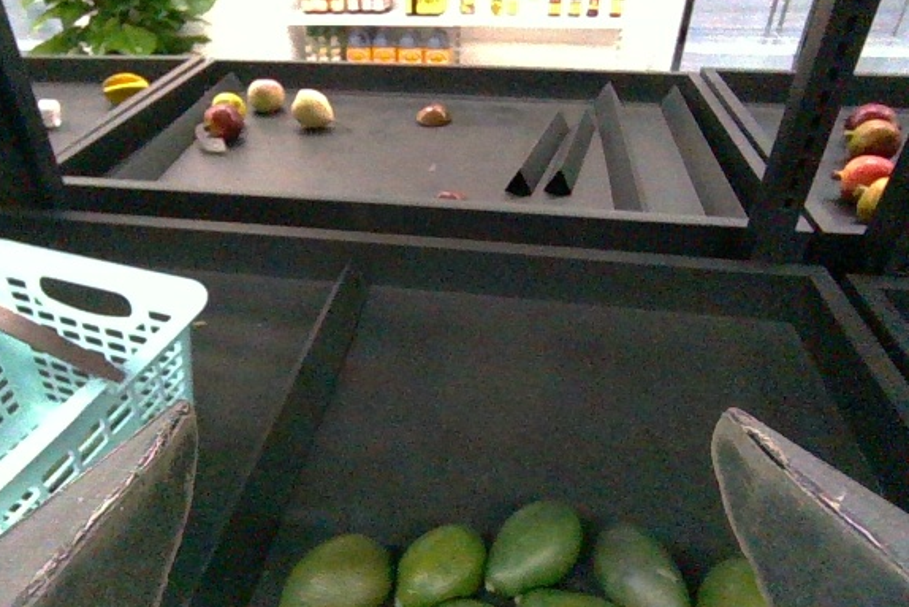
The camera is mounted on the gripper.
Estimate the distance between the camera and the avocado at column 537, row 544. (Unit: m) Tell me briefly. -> Roughly 0.475 meters from the viewpoint.
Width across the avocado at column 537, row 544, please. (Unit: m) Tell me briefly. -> Around 0.075 meters, I'd say.
